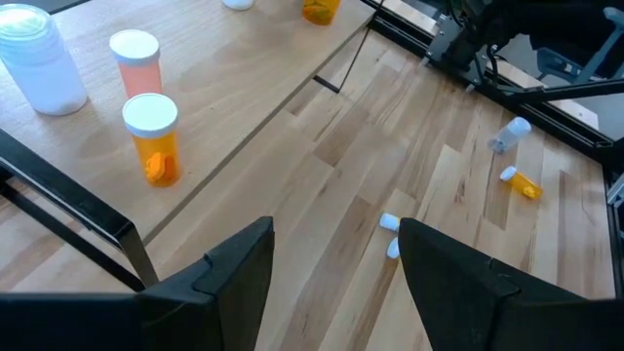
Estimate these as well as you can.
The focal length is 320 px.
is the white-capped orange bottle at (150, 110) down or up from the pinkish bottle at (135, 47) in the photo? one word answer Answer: Down.
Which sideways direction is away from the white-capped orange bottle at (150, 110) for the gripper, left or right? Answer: Right.
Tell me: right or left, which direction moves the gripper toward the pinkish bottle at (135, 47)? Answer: Left.
